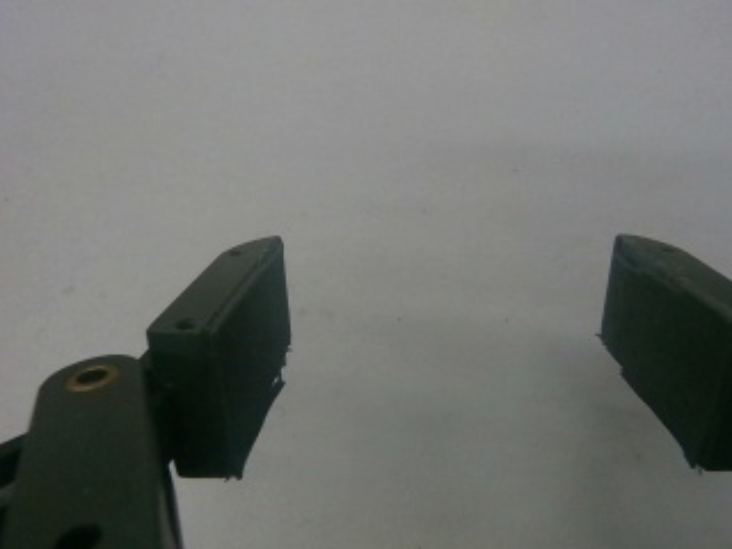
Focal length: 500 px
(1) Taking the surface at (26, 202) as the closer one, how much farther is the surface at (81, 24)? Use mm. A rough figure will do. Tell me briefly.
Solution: by 55mm
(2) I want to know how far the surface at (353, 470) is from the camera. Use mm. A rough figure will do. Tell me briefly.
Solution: The surface at (353, 470) sits about 120mm away.
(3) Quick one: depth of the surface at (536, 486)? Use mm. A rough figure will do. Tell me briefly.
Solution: About 108mm from the camera.
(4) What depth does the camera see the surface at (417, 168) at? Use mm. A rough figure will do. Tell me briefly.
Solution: Looks like 158mm.
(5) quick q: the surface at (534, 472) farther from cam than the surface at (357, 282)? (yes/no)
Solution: no
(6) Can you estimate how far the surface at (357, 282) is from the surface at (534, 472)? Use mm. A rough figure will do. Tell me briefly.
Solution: I get 68mm.
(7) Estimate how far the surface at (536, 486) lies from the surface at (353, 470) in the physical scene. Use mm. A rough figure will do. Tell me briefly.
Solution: They're about 43mm apart.
